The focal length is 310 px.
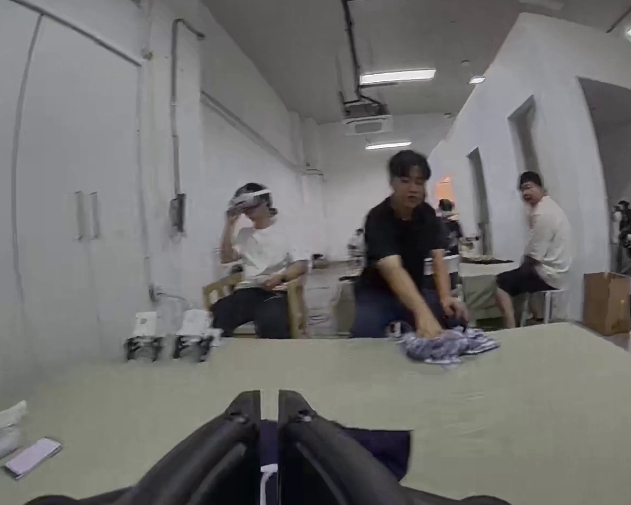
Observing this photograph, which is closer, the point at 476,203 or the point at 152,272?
the point at 152,272

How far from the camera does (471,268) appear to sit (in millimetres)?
2864

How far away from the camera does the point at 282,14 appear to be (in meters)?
4.783

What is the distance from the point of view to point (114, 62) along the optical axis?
4.969ft

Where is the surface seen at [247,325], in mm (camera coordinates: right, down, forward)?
(-374, 408, 1639)

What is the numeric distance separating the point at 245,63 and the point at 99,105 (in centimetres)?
569.0

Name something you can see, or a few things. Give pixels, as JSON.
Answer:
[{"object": "shirt", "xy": [368, 447]}]

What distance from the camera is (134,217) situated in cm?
175.0

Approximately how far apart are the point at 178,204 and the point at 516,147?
13.185 ft

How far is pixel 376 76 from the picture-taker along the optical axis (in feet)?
14.994

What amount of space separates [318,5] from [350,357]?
6.208m

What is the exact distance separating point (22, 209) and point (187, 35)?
8.462 ft

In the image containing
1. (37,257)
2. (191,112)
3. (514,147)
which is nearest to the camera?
(37,257)

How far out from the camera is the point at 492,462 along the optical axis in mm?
401

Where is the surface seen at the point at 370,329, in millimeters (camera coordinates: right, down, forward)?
(241, 330, 1285)

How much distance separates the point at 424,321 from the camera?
3.392 feet

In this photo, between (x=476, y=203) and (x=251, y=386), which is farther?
(x=476, y=203)

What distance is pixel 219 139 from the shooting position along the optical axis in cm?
456.0
